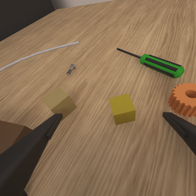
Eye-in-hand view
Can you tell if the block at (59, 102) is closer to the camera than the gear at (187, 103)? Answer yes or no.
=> no
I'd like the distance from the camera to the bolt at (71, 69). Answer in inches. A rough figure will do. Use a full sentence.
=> The bolt at (71, 69) lies at roughly 8 inches from the camera.
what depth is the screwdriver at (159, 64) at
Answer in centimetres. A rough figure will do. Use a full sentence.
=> The distance from the camera to the screwdriver at (159, 64) is 14 centimetres.
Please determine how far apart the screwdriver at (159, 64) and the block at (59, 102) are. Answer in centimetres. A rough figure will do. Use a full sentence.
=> The Euclidean distance from the screwdriver at (159, 64) to the block at (59, 102) measures 14 centimetres.
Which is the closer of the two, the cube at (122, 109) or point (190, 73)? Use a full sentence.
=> In the depth comparison of the cube at (122, 109) and point (190, 73), the closer one is the cube at (122, 109).
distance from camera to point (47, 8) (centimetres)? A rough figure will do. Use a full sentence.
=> From the viewpoint of this photo, point (47, 8) is 62 centimetres away.
